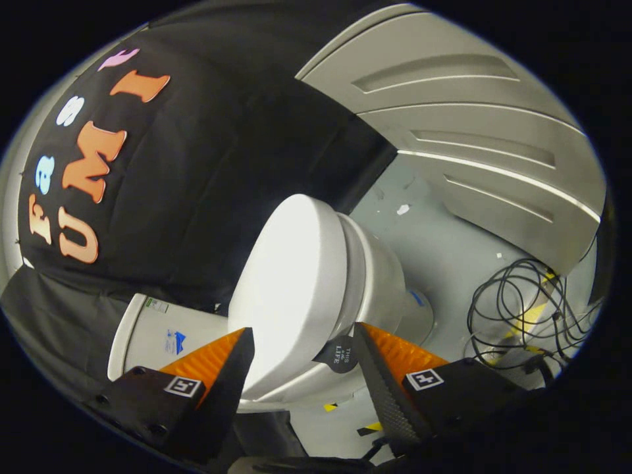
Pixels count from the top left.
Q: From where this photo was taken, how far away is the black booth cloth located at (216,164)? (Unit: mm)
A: 908 mm
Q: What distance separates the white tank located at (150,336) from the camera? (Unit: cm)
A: 35.1 cm
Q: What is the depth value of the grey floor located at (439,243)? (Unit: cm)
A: 60.8 cm
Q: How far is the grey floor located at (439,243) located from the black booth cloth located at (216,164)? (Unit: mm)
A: 1036 mm
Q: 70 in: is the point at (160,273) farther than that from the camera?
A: No
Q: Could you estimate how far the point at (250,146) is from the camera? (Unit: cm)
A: 93.5 cm
